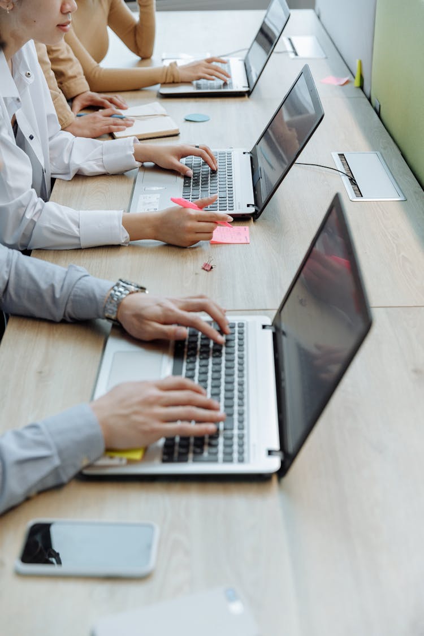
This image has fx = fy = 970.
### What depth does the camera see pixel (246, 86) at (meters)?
2.22

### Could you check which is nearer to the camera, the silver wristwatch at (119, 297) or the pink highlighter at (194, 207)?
silver wristwatch

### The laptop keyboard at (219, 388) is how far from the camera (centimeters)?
123

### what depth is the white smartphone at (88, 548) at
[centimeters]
107

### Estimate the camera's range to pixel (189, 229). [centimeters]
152

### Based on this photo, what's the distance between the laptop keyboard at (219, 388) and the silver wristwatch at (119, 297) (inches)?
8

